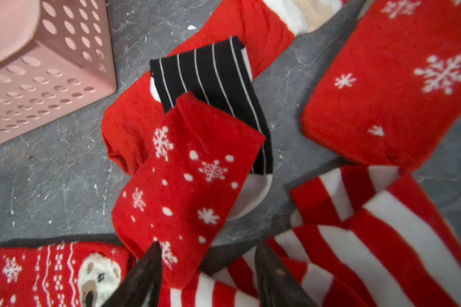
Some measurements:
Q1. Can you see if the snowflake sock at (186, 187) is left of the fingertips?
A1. Yes.

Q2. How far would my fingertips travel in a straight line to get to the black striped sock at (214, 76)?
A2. 4.2 inches.

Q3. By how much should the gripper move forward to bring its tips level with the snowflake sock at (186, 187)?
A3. 1.0 inches.

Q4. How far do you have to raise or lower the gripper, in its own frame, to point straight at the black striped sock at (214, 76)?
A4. 2.9 inches up.

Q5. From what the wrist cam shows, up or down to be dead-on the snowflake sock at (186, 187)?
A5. Up.

